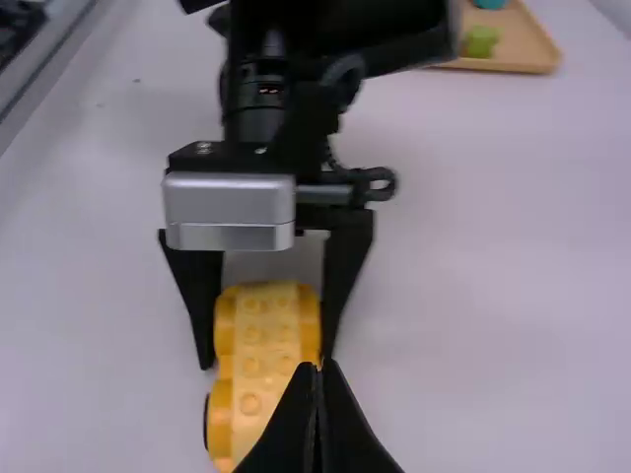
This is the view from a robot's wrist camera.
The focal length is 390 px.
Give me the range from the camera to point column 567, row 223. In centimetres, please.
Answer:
29.3
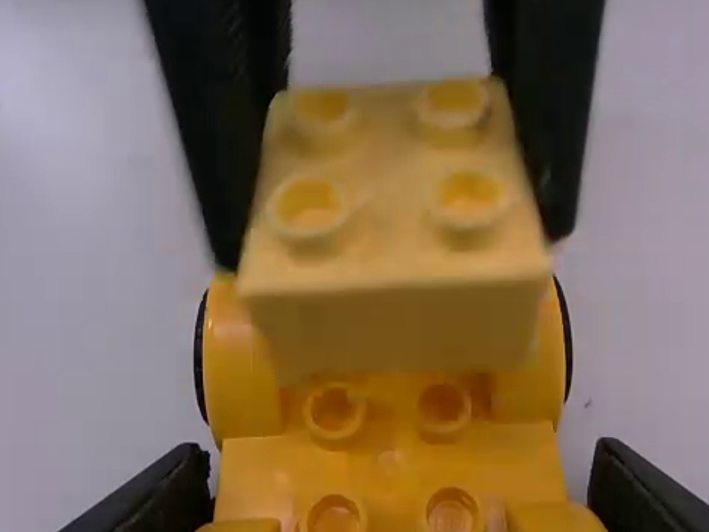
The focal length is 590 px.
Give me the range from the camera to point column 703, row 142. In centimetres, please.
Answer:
15.3
